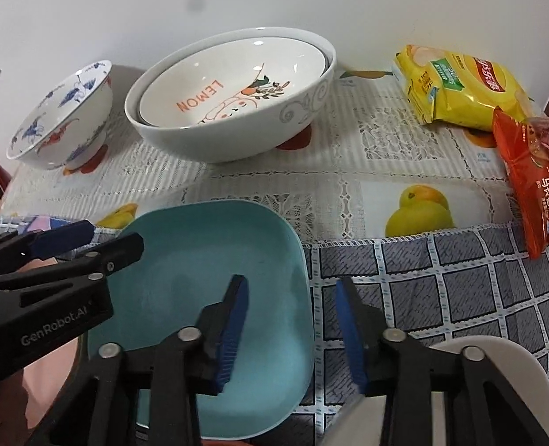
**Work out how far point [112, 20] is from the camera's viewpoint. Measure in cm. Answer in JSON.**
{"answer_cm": 23.6}

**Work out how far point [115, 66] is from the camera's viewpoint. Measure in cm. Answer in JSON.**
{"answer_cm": 29.5}

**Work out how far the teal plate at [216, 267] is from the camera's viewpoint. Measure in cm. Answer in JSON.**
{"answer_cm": 17.2}

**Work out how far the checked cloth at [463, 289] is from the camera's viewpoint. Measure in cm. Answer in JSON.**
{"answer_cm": 14.2}

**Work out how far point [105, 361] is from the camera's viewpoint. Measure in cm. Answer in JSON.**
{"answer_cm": 6.1}

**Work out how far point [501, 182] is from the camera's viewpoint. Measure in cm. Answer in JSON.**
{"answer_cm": 18.2}

